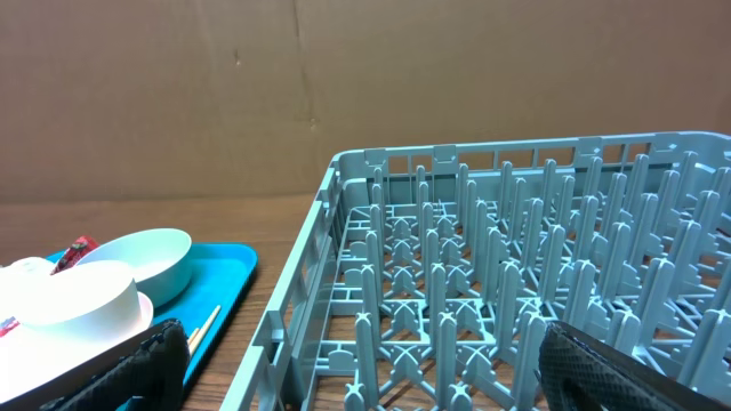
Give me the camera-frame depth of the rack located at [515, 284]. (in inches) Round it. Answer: It's 11 in away.
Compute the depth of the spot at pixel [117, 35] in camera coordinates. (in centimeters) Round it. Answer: It's about 56 cm away.
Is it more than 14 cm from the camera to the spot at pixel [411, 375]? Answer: Yes
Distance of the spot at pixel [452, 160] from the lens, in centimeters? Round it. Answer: I'd say 50 cm.
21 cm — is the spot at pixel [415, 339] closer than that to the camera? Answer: No
